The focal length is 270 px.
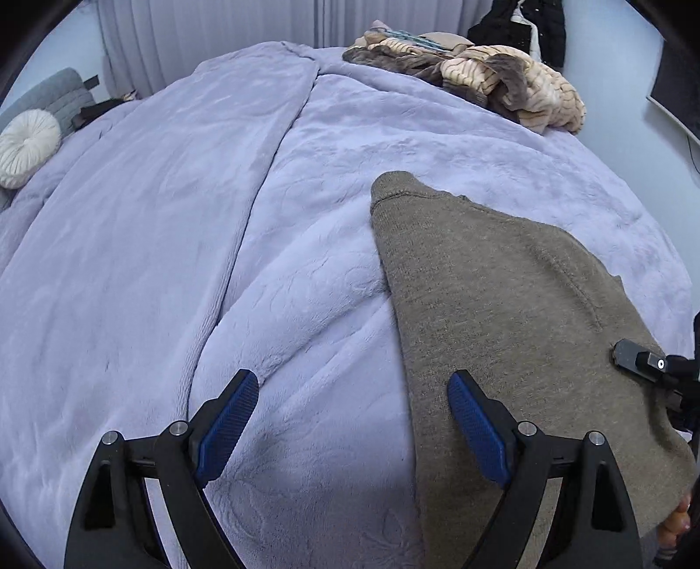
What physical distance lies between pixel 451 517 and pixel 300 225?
229mm

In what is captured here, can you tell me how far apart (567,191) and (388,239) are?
0.899 feet

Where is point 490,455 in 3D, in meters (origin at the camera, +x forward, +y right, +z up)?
(0.069, 0.045, -0.052)

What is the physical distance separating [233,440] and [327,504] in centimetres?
7.3

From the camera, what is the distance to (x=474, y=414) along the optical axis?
0.292 ft

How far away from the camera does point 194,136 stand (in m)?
0.287

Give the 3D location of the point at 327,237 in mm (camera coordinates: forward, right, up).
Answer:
(200, -20, 45)

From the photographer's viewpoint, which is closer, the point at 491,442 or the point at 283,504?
the point at 491,442

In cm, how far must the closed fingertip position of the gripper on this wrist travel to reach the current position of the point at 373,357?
3.2

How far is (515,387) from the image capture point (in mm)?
124

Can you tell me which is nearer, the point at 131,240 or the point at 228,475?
the point at 228,475

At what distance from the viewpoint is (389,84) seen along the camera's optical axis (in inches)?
15.79

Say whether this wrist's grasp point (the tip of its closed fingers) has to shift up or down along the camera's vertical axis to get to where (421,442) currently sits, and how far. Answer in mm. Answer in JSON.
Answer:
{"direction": "down", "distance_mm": 41}

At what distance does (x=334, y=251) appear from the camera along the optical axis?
19.1cm

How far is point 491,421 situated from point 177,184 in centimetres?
33.5

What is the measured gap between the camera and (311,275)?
0.586ft

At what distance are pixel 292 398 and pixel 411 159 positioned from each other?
0.810ft

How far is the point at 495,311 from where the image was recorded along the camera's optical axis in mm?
148

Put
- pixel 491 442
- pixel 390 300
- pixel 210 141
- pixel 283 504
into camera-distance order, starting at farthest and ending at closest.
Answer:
1. pixel 210 141
2. pixel 390 300
3. pixel 283 504
4. pixel 491 442

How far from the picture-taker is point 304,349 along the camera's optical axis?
165 millimetres

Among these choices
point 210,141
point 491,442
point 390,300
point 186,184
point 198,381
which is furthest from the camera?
point 210,141

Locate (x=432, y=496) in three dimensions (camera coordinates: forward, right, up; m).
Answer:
(0.106, 0.041, -0.102)

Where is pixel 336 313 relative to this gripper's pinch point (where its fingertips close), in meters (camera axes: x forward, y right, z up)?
(0.041, -0.011, 0.025)

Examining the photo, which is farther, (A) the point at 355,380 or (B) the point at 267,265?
(B) the point at 267,265

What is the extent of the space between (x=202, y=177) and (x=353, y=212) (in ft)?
0.588

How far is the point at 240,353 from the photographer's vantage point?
0.150 meters

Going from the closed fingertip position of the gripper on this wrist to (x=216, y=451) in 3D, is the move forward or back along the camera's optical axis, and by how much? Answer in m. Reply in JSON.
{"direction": "back", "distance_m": 0.061}
